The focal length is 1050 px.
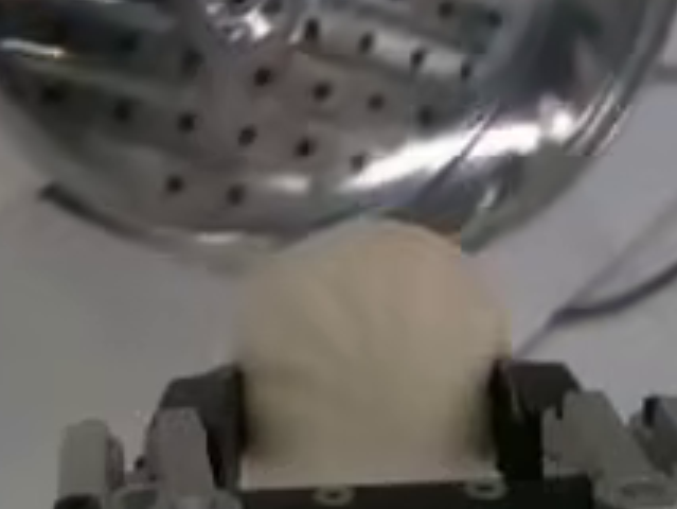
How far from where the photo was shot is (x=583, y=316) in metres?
0.66

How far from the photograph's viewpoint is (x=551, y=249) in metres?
0.67

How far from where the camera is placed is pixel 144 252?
0.54 metres

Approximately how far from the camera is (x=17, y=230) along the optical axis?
0.50 metres

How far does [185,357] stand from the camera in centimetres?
55.7

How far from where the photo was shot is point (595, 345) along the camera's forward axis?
0.63 meters

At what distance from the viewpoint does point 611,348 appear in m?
0.62

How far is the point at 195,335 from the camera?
558 millimetres

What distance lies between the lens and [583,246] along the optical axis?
0.68 m
